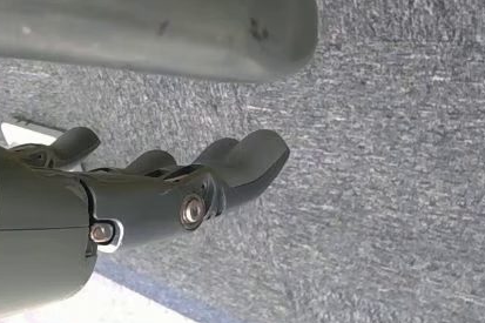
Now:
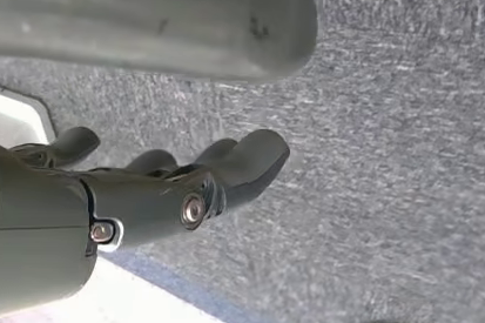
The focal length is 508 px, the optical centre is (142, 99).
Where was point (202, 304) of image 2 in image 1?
out of view
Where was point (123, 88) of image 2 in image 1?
[148, 115]
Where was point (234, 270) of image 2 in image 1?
[271, 300]
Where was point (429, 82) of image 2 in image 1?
[468, 92]
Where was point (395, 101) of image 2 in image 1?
[432, 114]
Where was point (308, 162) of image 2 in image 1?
[343, 182]
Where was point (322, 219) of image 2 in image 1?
[362, 241]
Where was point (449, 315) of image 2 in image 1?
out of view
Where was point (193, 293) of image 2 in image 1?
out of view
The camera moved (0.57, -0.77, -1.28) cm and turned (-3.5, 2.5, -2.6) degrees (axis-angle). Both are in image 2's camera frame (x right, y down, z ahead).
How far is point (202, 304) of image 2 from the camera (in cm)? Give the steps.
Same point in image 1: out of view, so can't triangulate
Estimated depth ≈ 140.8 cm
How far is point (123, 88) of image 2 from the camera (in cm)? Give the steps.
Same point in image 1: (148, 115)
Lens distortion: small
Corrected for the turn = (148, 115) rotated by (3.5, -2.5, 2.6) degrees = (126, 84)
Shift in y = 84 - 88 = -4 px, too small to triangulate
Estimated depth ≈ 111.3 cm
